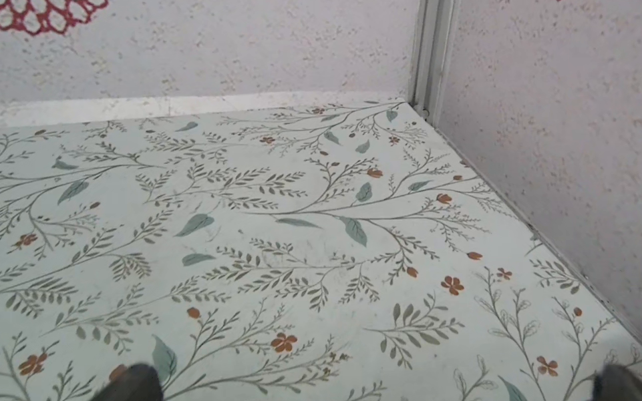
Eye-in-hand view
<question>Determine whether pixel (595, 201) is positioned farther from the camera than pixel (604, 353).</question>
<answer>Yes.</answer>
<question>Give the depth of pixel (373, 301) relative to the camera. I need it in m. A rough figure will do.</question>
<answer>0.32</answer>
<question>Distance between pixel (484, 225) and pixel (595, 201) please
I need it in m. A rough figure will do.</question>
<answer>0.11</answer>
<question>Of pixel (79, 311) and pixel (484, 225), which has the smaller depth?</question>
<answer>pixel (79, 311)</answer>
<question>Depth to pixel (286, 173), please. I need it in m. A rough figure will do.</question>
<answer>0.45</answer>
